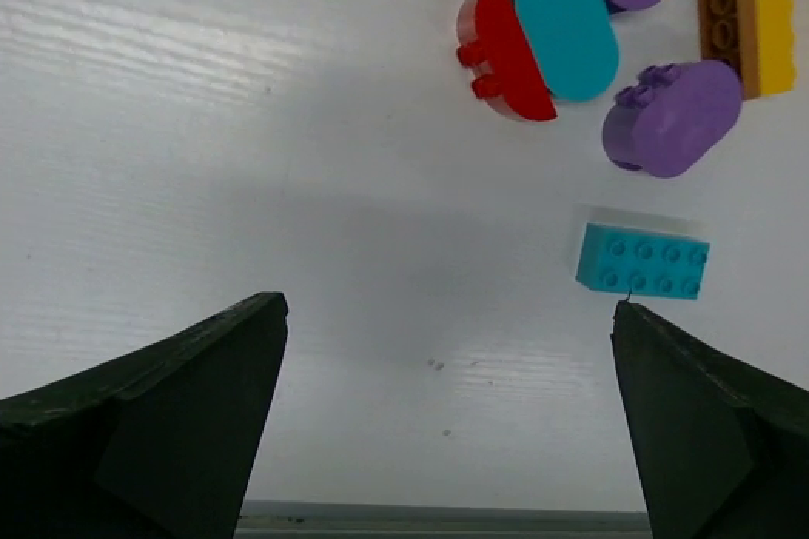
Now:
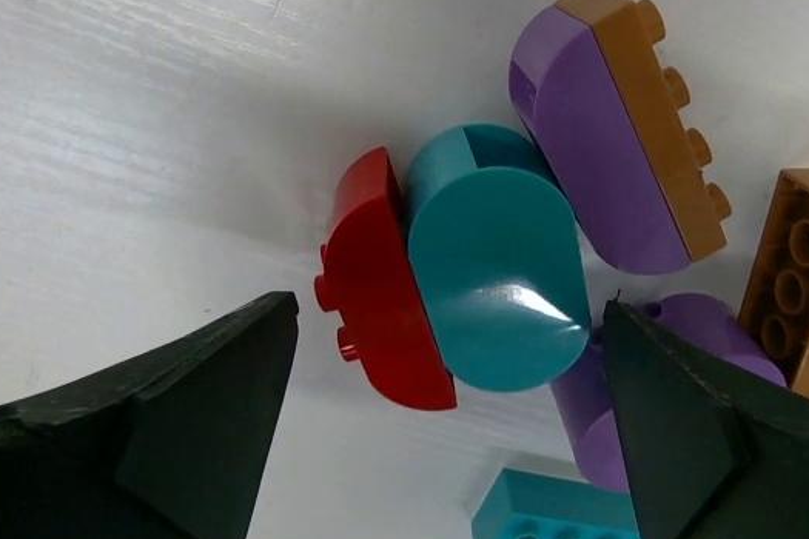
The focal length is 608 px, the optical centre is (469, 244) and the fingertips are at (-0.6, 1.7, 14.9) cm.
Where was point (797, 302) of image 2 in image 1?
[728, 37]
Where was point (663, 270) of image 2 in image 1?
[648, 5]
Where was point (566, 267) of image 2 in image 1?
[599, 10]
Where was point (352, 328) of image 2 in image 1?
[493, 67]
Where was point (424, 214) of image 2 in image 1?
out of view
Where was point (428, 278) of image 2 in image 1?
[529, 24]
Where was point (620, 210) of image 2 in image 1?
out of view
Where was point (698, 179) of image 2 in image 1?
out of view
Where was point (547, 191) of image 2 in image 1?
out of view
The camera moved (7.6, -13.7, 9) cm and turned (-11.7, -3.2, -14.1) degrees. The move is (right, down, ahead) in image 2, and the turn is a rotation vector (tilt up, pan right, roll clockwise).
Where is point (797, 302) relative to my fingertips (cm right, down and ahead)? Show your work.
Match in image 1: (728, 37)
Lens distortion: small
With the camera's turn undone = (728, 37) rotated by (11.7, 3.2, 14.1) degrees = (858, -36)
Shift in y = -36 - 302 = -338 px
Pixels from centre = -36 - 244 = -280 px
Depth = (focal length * move down - pixels from centre * move ahead) / shift = (608 * (-13.7) - (-280) * 9) / (-338) = (-8329.6 - (-2520)) / (-338) = -5809.6 / (-338) = 17.2 cm
Right of the camera = (x - centre x) * depth / focal length = (797 - 469) * 17.2 / 608 = 9.3 cm
Down from the camera = (y - centre y) * depth / focal length = (302 - 244) * 17.2 / 608 = 1.6 cm
Offset = (right, down, depth) - fingertips = (9.3, 1.6, 17.2) - (-0.6, 1.7, 14.9) = (9.9, -0.1, 2.3) cm
If I closed now, would that point be between the fingertips? no
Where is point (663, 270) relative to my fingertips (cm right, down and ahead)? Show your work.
Match in image 1: (648, 5)
Lens distortion: small
With the camera's turn undone = (648, 5) rotated by (11.7, 3.2, 14.1) degrees = (783, -95)
Shift in y = -95 - 270 = -365 px
Pixels from centre = -95 - 244 = -339 px
Depth = (focal length * move down - pixels from centre * move ahead) / shift = (608 * (-13.7) - (-339) * 9) / (-365) = (-8329.6 - (-3051)) / (-365) = -5278.6 / (-365) = 14.5 cm
Right of the camera = (x - centre x) * depth / focal length = (663 - 469) * 14.5 / 608 = 4.6 cm
Down from the camera = (y - centre y) * depth / focal length = (270 - 244) * 14.5 / 608 = 0.6 cm
Offset = (right, down, depth) - fingertips = (4.6, 0.6, 14.5) - (-0.6, 1.7, 14.9) = (5.2, -1.1, -0.4) cm
If I closed now, would that point be between the fingertips? no
